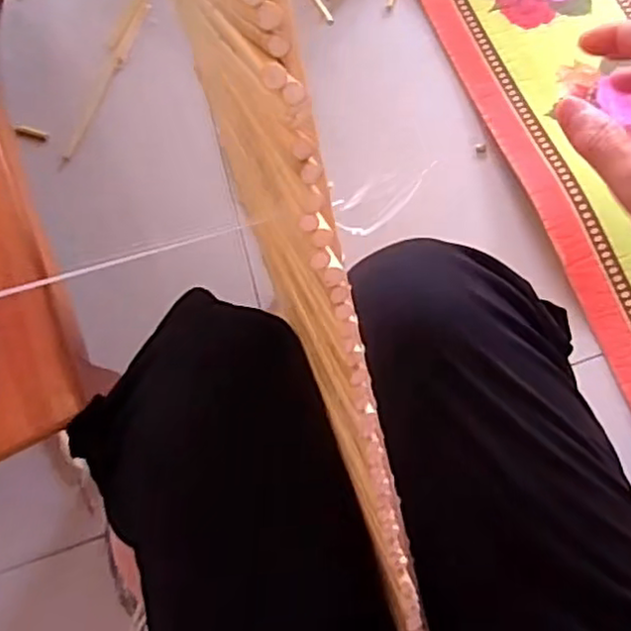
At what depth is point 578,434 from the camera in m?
0.391

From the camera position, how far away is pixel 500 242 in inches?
32.32

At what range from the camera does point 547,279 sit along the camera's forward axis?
79.3 centimetres

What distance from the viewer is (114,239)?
955mm

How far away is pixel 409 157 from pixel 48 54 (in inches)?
23.05

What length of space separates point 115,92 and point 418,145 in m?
0.406

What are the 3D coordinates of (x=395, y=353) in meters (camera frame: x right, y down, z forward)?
(0.049, 0.019, 0.395)

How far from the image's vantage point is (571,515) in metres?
0.377

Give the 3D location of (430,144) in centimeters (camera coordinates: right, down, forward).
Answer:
(15.6, -23.1, 84.7)

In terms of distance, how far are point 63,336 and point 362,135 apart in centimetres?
45.0

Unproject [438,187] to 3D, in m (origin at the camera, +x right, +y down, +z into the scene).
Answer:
(0.165, -0.172, 0.848)

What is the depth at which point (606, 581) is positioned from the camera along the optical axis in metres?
0.378

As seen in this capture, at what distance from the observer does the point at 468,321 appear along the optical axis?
38.8 centimetres

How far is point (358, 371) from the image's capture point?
0.904 ft

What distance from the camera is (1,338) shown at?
1.983ft
